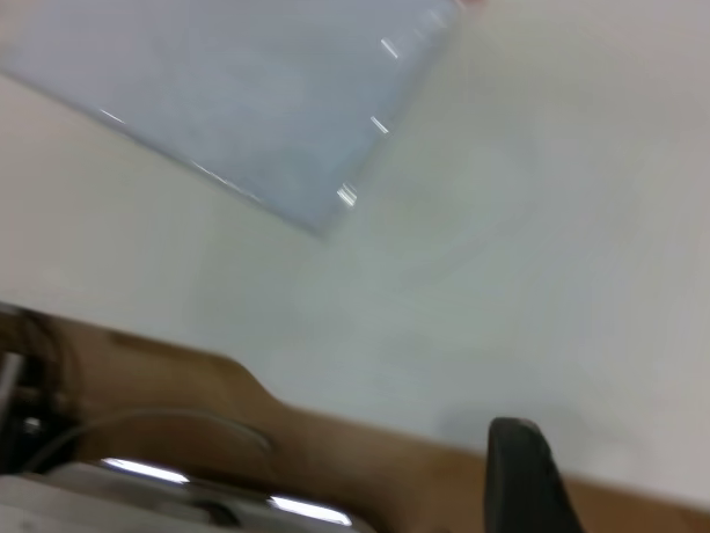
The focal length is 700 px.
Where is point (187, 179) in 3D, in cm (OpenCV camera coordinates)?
(-13.2, -6.9, 55.5)

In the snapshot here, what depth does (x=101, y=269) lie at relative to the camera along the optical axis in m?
0.548

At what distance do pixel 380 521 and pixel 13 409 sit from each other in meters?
0.656

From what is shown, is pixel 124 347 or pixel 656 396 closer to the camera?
pixel 656 396

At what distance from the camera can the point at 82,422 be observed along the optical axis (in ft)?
4.209

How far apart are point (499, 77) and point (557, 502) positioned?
0.494 metres

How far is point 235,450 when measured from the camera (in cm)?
125.7

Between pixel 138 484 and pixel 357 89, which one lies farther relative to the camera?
pixel 138 484

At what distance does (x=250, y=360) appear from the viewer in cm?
52.7

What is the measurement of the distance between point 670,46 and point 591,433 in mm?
297

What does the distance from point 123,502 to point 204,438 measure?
0.471m

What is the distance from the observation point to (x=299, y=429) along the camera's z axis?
4.113 ft

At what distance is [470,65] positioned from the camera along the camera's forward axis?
0.552m

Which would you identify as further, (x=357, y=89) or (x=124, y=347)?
(x=124, y=347)

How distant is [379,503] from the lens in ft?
4.024

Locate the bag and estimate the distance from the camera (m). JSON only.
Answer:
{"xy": [242, 85], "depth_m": 0.564}

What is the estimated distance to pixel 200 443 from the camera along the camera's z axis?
1.263 metres

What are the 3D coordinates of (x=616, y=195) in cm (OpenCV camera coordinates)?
(19.4, -5.3, 52.8)
